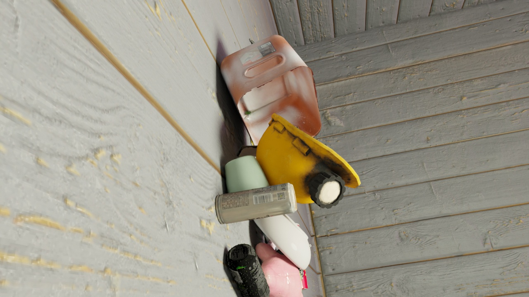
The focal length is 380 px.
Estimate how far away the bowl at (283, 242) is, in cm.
92.4
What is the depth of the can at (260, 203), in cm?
66.6
